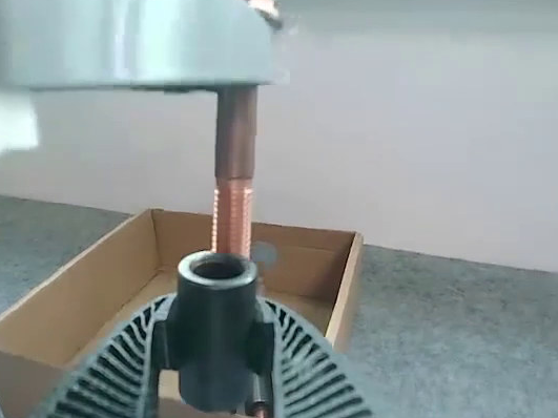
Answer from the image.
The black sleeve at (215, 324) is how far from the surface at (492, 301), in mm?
341 mm
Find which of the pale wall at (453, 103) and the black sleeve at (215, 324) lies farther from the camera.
The pale wall
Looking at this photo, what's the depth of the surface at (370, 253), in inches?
18.2 in
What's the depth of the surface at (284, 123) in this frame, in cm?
44.9 cm
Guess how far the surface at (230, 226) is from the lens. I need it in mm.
117 mm
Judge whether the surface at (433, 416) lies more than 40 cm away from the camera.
No
